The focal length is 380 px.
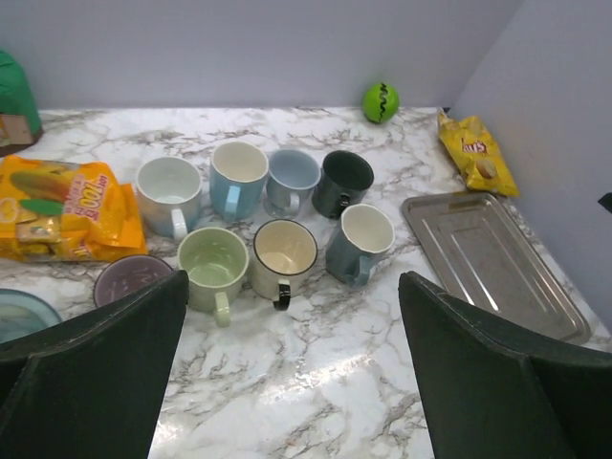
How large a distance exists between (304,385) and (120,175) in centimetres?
43.4

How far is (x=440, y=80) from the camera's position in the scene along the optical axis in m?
0.92

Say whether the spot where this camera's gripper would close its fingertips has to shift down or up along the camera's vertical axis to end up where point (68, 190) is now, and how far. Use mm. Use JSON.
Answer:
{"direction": "up", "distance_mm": 75}

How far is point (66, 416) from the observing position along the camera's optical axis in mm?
76

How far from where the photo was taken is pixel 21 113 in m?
0.54

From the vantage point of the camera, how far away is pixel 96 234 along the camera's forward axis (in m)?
0.48

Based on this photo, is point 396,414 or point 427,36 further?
point 427,36

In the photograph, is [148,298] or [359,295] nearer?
[148,298]

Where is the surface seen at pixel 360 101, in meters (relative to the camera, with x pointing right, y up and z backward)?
(0.124, 0.313, -0.884)

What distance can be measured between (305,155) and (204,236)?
216 millimetres

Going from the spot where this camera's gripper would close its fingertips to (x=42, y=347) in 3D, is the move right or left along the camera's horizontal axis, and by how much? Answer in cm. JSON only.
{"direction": "left", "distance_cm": 4.9}

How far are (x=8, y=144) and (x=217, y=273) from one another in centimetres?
37.0

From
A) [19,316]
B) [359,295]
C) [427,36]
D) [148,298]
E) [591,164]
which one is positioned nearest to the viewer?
[148,298]

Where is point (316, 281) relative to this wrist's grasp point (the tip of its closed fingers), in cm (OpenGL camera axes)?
(1.8, -5.5, -43.8)

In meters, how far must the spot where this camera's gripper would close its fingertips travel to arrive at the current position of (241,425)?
0.37

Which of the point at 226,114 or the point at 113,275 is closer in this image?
the point at 113,275

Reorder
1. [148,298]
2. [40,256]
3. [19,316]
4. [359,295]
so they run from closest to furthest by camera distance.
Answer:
[148,298] → [19,316] → [40,256] → [359,295]

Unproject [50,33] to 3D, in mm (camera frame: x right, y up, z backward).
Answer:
(-385, 298, -552)

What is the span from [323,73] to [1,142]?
574 millimetres

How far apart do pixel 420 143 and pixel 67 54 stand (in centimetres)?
70.6

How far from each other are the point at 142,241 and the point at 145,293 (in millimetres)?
422

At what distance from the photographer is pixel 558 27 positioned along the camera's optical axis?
740 millimetres

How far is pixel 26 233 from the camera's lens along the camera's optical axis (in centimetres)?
45.1

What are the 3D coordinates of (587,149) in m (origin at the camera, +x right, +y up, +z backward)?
(0.547, 0.166, -0.726)

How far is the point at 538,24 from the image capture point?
2.539ft

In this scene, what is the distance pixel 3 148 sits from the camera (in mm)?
554

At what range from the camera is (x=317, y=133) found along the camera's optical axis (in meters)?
0.79
